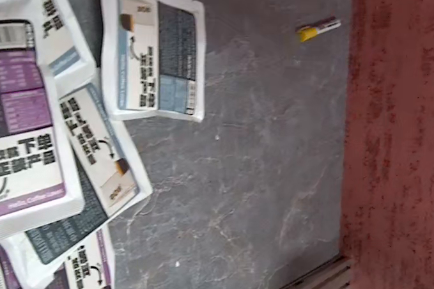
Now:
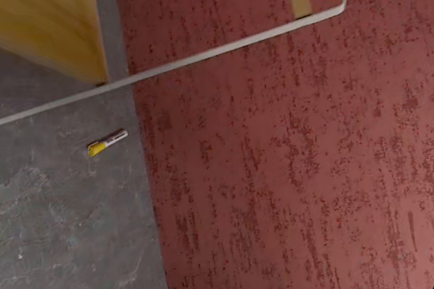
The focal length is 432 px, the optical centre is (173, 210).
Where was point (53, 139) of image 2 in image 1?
[267, 12]
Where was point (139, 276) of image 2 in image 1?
[318, 192]
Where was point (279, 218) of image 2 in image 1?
out of view
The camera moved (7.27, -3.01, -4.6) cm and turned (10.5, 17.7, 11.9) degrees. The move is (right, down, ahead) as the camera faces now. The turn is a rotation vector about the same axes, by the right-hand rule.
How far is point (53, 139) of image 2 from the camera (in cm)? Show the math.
In image 1: (267, 12)
Lens distortion: small, but non-square pixels can throw off triangulation
Depth ≈ 56.8 cm
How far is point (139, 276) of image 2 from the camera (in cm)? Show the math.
In image 1: (318, 192)
Lens distortion: small
With the camera's turn undone = (318, 192) rotated by (-10.5, -17.7, -11.9) degrees = (182, 256)
Shift in x = 182 − 139 = 43 px
Pixels from centre = 182 − 173 = 9 px
Depth = (focal length × move right − pixels from centre × move ahead) / shift = (432 × 7.27 − 9 × (-4.6)) / 43 = (3140.64 − (-41.4)) / 43 = 3182.04 / 43 = 74.0 cm
